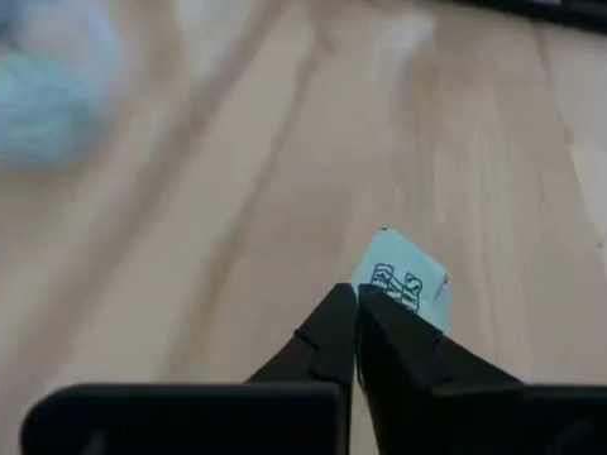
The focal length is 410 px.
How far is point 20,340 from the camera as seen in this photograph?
0.157 metres

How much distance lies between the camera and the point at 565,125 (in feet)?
0.970

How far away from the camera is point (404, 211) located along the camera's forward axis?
0.729 feet

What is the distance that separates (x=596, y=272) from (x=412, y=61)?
0.211 meters

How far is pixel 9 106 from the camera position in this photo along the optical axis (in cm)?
20.6

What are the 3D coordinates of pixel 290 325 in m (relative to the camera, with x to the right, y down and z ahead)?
(-0.005, 0.041, 0.172)

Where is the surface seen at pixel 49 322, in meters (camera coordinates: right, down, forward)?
(-0.100, 0.038, 0.163)

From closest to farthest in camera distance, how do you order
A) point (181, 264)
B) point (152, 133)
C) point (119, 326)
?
point (119, 326) < point (181, 264) < point (152, 133)

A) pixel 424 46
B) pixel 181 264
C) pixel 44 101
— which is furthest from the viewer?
pixel 424 46

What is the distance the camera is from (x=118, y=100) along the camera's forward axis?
0.258m

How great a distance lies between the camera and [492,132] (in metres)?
0.281

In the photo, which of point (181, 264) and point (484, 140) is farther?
point (484, 140)

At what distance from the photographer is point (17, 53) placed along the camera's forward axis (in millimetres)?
274

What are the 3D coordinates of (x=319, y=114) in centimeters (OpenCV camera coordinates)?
(1.1, -7.4, 27.1)

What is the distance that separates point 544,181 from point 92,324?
26.0 centimetres

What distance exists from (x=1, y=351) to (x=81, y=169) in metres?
0.100

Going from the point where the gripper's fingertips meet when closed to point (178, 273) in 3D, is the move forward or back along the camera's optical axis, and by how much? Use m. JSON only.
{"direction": "forward", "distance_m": 0.074}

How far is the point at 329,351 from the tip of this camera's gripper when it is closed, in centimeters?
4.2

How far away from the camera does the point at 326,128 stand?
0.861 feet

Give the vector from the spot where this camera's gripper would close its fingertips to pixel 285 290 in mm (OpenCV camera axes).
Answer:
(-21, 8, 74)

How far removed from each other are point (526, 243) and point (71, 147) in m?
0.253

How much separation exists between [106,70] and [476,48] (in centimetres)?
30.2

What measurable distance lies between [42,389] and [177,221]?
3.46 inches

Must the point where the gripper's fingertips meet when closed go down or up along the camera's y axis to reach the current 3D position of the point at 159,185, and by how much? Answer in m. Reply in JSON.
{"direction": "up", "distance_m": 0.042}

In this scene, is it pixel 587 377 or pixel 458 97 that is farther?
pixel 458 97

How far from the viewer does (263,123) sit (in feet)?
0.847
